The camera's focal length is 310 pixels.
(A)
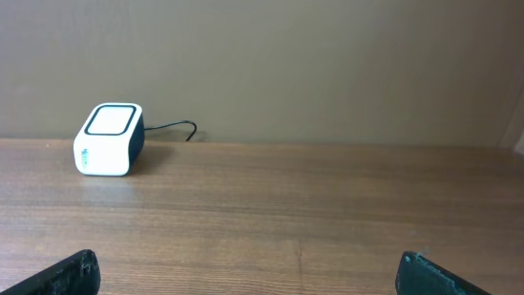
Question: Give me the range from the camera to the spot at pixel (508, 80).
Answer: 60.6 centimetres.

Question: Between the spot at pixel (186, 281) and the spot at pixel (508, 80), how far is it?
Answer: 67.3 centimetres.

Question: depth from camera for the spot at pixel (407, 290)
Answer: 9.0 centimetres.

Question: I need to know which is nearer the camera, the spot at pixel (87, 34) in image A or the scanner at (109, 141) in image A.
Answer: The scanner at (109, 141) in image A.

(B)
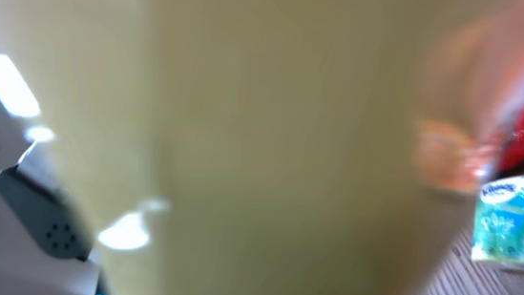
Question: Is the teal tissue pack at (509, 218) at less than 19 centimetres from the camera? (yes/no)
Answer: No.

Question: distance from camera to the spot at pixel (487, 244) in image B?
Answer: 26.6 centimetres.

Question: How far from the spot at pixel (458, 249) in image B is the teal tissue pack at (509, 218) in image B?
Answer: 8.2 centimetres.

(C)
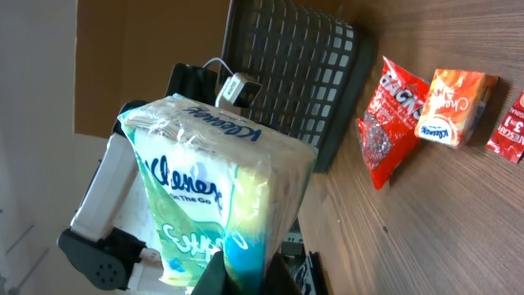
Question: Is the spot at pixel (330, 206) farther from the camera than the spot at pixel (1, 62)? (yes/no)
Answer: No.

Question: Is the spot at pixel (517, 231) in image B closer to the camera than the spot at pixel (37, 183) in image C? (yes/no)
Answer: Yes.

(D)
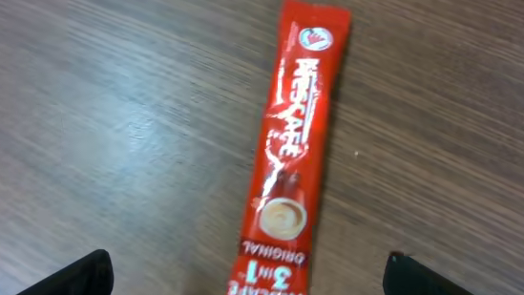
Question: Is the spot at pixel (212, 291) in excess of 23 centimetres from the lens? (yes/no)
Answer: No.

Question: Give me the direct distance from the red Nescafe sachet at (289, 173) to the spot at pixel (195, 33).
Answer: 9.1 centimetres.

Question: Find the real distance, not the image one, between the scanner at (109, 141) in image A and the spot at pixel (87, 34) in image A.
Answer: 22.5 centimetres.

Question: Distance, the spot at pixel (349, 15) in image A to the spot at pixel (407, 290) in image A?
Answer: 54.7 centimetres.

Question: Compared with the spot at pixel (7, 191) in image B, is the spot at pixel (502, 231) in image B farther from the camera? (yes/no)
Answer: No.

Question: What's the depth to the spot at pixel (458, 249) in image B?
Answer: 32.5 centimetres.

